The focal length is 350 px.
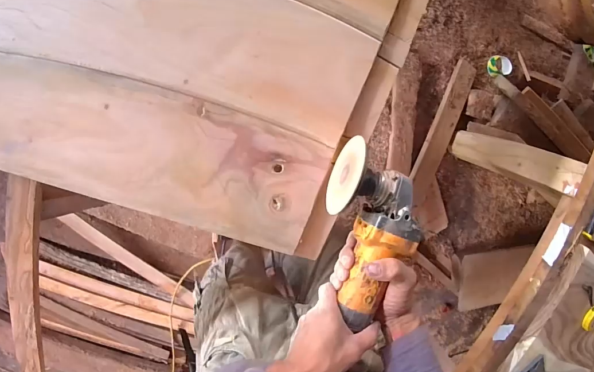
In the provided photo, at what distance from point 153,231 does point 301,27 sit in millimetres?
955

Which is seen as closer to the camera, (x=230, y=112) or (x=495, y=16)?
(x=230, y=112)

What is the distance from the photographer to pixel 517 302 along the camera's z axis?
2.311 feet

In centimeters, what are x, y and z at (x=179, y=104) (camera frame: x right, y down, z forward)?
(-13.5, -9.8, 38.8)

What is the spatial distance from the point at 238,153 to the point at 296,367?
0.264 meters

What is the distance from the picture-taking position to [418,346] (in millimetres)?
400

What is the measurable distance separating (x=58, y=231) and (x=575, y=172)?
5.519ft

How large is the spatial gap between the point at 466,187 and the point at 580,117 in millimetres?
717

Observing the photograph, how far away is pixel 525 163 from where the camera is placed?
3.159 ft

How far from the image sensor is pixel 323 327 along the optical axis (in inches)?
15.22

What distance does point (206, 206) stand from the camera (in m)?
0.425

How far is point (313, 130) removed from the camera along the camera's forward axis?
427mm

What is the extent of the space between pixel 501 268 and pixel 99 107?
191.3 cm

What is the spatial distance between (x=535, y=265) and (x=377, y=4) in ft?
2.365

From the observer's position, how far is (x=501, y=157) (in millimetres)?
1059

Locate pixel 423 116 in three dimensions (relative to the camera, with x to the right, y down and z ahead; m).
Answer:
(0.510, -0.298, 1.358)

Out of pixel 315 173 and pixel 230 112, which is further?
pixel 315 173

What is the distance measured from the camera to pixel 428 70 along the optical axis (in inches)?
50.30

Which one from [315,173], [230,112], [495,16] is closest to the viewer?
[230,112]

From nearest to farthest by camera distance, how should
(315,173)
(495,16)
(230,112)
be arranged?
(230,112) < (315,173) < (495,16)

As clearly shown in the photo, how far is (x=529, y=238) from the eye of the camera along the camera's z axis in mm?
1674

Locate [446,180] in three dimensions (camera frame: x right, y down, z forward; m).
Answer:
(0.623, -0.041, 1.392)
